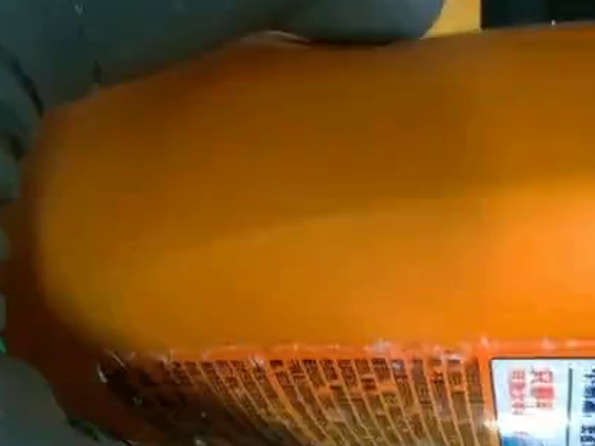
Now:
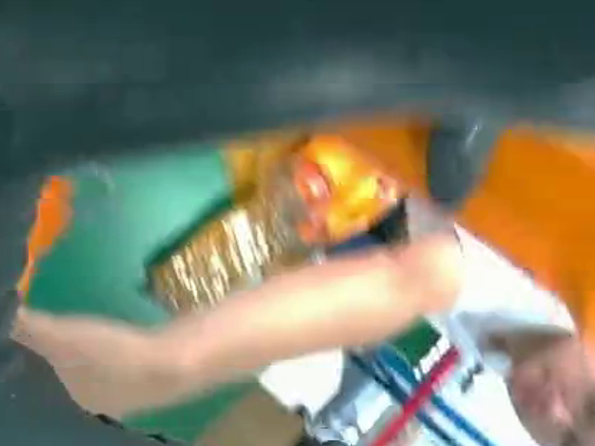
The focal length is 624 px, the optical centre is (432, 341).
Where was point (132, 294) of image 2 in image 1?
hidden
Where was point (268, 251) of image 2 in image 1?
hidden
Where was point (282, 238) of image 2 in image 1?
hidden
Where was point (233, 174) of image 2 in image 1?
hidden
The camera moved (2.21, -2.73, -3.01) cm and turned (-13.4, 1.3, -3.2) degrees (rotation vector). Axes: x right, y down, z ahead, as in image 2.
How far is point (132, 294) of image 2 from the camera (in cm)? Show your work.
Same point in image 1: hidden, so can't triangulate
Depth by eye ≈ 52.1 cm
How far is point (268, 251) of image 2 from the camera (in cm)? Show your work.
Same point in image 1: hidden, so can't triangulate
Depth by eye ≈ 59.6 cm
